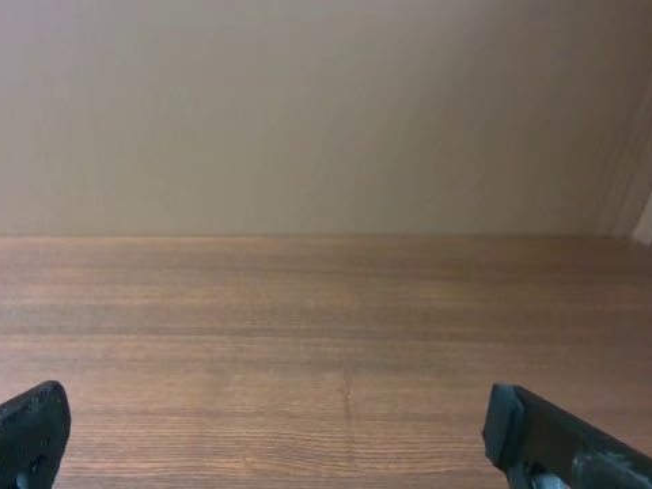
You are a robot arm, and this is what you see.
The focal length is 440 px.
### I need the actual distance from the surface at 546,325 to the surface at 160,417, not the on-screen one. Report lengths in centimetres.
Roughly 37.5 cm

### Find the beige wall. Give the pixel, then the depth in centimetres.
261,122, 55.8 cm

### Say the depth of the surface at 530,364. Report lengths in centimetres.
Roughly 40.4 cm

